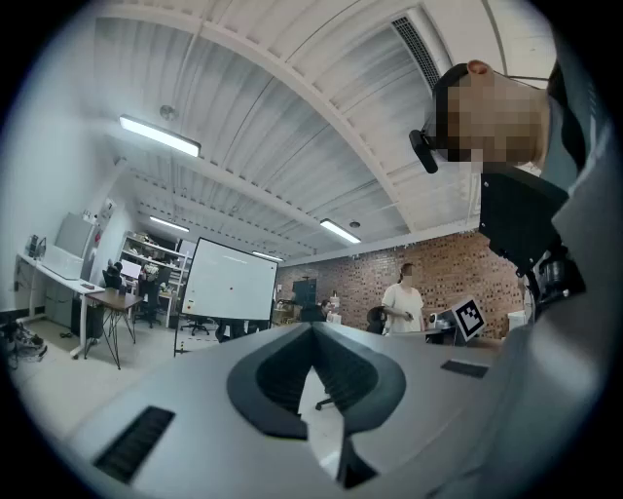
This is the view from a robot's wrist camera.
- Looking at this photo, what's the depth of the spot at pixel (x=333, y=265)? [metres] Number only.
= 4.92
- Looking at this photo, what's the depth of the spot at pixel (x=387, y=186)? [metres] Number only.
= 2.19
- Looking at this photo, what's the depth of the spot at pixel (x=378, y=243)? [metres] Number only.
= 4.07
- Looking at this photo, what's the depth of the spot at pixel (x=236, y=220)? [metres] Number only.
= 3.99
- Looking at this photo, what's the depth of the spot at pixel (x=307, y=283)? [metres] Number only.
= 4.42
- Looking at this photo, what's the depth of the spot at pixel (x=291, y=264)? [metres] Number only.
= 6.52
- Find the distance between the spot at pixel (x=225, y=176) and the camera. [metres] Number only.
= 2.26
